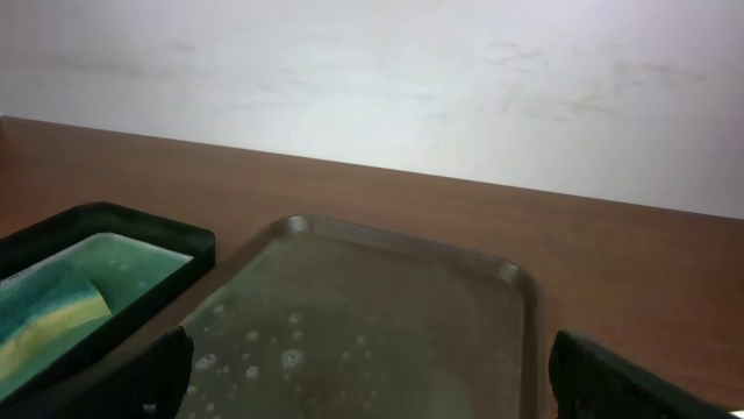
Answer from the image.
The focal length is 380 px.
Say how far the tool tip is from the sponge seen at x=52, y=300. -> approx. 33.9 cm
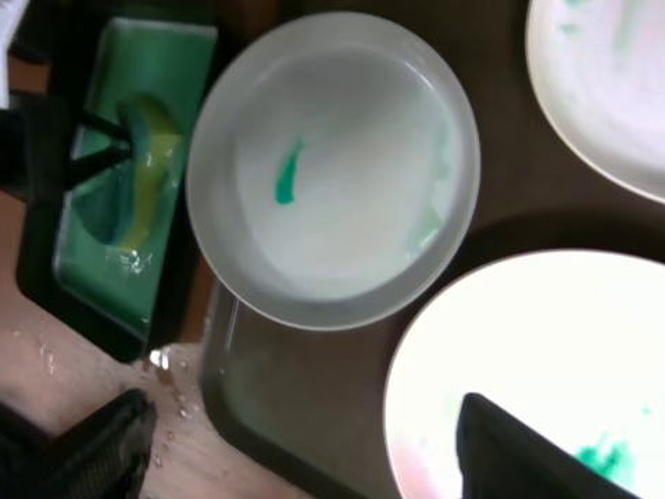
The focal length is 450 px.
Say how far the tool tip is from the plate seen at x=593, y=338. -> approx. 19.5 cm
